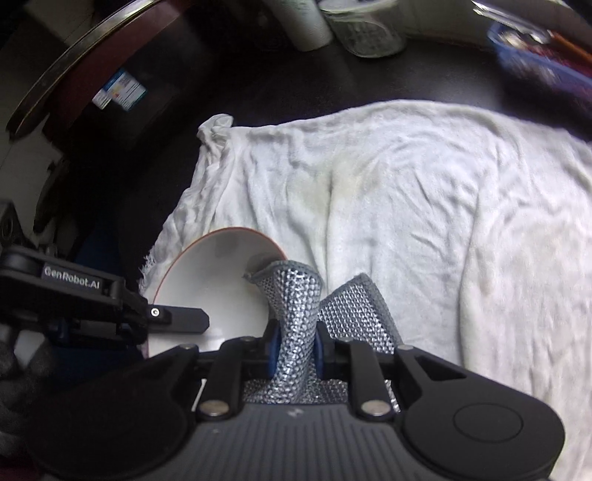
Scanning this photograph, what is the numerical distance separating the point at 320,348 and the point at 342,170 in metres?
0.158

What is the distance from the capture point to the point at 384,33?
0.229m

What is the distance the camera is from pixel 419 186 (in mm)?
182

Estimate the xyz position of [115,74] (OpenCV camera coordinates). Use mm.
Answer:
(-269, -273, 269)

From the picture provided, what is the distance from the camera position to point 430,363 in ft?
0.249

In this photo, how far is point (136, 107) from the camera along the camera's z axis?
0.334 meters

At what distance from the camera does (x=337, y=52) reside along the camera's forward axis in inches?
12.12

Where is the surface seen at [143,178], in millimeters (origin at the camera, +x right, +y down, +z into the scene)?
(-249, -131, 383)

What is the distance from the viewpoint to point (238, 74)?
0.398m

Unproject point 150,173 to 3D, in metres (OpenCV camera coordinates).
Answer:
(-0.235, -0.138, 0.379)

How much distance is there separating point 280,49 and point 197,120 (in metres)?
0.202

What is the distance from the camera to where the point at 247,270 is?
163mm

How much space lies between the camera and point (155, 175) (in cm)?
36.5

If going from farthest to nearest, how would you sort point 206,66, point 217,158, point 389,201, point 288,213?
point 206,66, point 217,158, point 288,213, point 389,201

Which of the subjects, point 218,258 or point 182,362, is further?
point 218,258

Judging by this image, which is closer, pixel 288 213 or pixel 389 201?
pixel 389 201

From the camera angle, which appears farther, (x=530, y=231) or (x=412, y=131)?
(x=412, y=131)

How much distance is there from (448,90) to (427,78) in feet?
0.102

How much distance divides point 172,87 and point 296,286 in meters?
0.430

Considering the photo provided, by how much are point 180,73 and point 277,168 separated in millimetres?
294

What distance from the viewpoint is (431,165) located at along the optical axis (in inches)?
7.22

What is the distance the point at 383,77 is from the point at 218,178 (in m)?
0.215

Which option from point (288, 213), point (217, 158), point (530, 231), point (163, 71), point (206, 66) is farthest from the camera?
point (206, 66)
